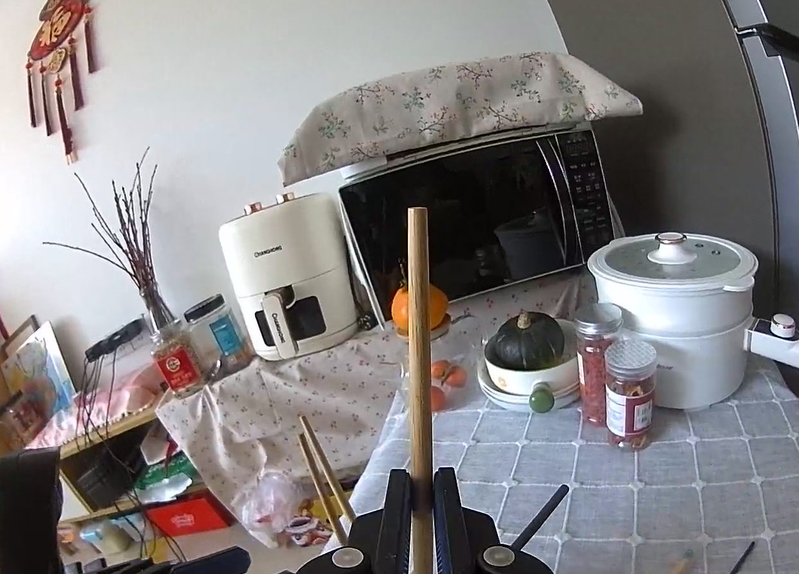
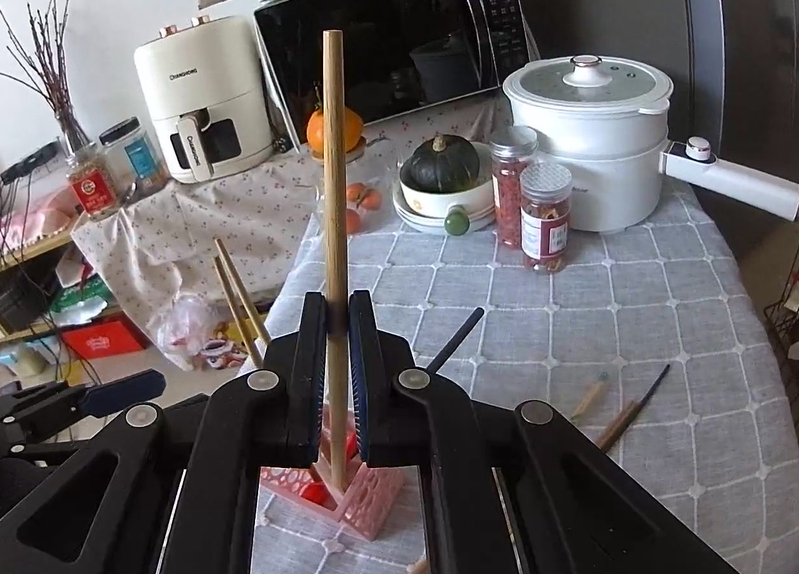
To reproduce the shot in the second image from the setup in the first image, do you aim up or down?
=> Down.
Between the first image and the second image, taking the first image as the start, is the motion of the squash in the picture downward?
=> No.
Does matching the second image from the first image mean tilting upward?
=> No.
